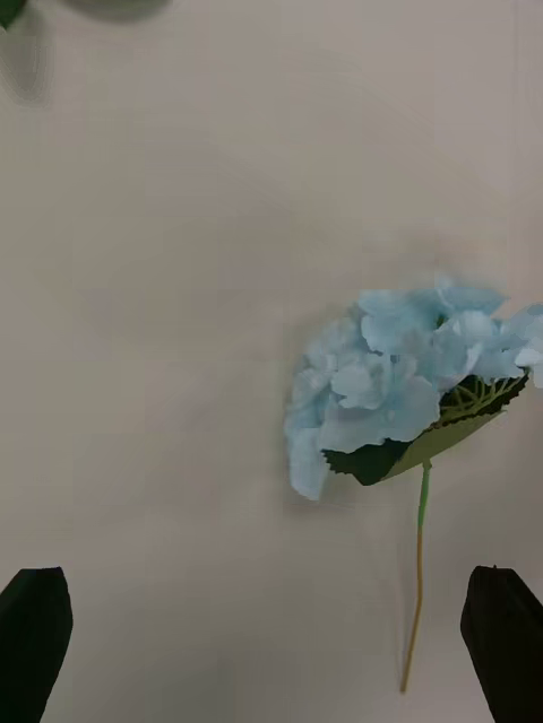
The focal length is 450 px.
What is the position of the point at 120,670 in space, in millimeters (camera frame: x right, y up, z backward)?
(-83, -173, -245)

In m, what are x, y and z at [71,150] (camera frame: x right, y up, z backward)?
(-0.109, 0.117, -0.243)

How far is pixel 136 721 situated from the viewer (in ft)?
0.810

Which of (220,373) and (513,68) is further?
(513,68)

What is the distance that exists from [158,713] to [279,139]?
0.360 m

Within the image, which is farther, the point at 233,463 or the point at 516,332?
the point at 233,463

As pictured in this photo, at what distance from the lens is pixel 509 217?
0.376 metres

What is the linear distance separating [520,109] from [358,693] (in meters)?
0.488

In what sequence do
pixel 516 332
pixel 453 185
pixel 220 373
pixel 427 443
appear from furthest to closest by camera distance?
1. pixel 453 185
2. pixel 220 373
3. pixel 516 332
4. pixel 427 443

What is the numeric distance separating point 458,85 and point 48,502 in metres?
0.425

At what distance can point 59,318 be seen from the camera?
0.782ft

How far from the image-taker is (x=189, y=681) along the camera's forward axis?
0.259 meters

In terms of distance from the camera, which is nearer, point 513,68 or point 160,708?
point 160,708

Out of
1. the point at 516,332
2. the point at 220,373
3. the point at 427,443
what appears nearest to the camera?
the point at 427,443

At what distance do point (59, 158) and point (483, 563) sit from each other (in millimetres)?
411

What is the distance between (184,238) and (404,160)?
0.606 feet

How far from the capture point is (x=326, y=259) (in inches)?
11.98

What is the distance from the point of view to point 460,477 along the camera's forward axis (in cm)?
34.5

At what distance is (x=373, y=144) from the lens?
1.060 ft

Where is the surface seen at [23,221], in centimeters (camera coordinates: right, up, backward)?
(-13.0, 7.4, -23.3)

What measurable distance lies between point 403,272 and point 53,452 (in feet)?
0.856

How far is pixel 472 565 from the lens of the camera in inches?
13.64

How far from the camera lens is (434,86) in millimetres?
349
